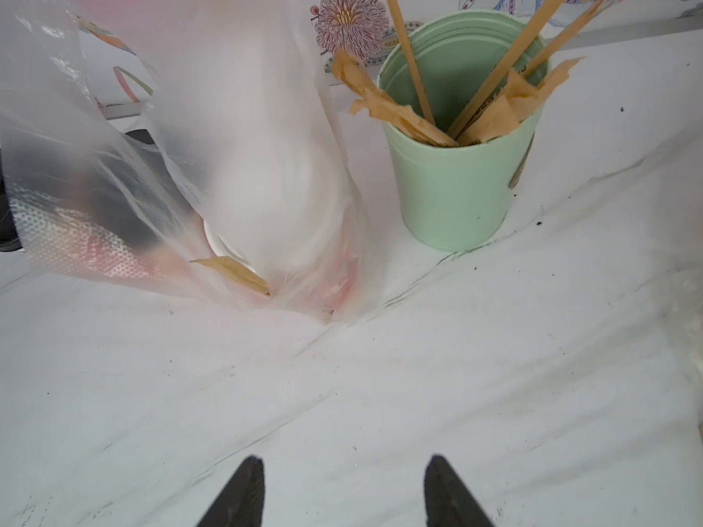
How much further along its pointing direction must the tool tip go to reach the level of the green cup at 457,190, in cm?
19 centimetres

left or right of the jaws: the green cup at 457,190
right

